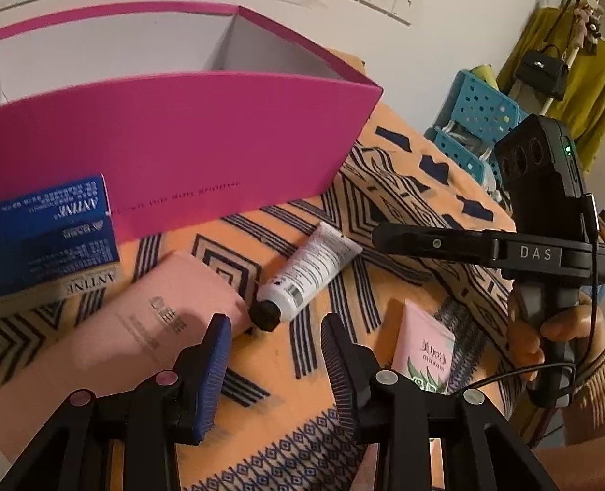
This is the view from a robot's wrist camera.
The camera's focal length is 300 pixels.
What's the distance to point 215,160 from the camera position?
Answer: approximately 15.4 cm
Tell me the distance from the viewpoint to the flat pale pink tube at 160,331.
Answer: approximately 12.0 cm
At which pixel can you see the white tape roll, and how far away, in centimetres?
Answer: not in view
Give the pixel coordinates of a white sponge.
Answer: not in frame
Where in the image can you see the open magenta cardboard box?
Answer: 160,147
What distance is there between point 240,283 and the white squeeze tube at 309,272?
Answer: approximately 4.2 cm
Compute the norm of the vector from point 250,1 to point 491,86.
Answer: approximately 70.8 cm
